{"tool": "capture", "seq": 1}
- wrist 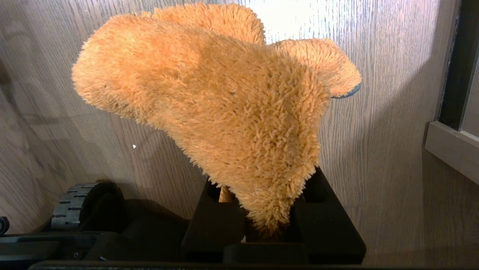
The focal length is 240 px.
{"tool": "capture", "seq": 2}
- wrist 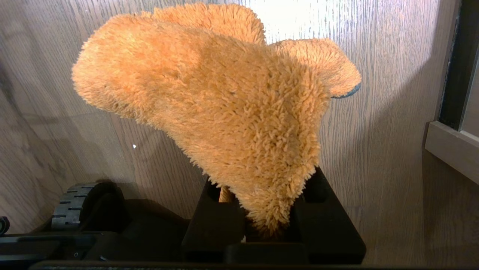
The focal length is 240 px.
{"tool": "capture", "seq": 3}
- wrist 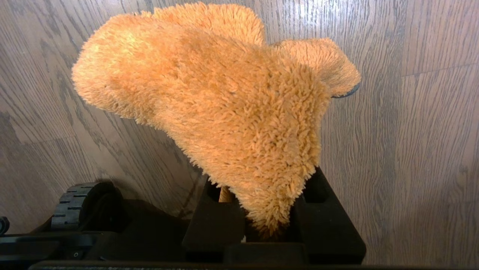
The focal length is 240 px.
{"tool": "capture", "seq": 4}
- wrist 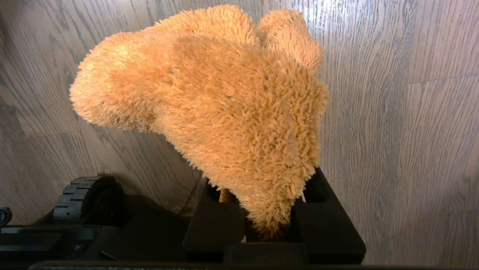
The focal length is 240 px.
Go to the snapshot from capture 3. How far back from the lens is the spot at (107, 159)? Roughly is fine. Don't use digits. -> forty-seven centimetres
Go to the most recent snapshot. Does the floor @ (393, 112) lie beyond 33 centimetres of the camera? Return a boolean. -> true
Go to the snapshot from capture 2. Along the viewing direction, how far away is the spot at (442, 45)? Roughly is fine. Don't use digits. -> forty centimetres
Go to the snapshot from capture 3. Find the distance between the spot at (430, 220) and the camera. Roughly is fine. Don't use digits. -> fifty-seven centimetres
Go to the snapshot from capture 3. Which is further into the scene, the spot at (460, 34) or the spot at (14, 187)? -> the spot at (14, 187)
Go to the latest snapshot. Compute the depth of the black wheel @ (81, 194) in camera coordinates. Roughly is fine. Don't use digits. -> forty-three centimetres
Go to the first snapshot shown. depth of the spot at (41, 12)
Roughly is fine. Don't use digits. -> thirty-seven centimetres
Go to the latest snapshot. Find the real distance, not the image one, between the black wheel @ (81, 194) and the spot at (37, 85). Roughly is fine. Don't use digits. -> twenty-one centimetres
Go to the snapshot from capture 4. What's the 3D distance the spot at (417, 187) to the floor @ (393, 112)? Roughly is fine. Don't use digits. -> twenty centimetres
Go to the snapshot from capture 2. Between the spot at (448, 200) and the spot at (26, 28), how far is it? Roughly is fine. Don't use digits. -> eighty-seven centimetres
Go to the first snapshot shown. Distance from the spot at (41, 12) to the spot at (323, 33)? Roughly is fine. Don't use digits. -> forty-four centimetres
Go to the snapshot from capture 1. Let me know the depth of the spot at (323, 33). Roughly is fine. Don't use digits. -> thirty-nine centimetres
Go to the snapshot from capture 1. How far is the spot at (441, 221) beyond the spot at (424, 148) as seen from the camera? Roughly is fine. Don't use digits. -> seven centimetres
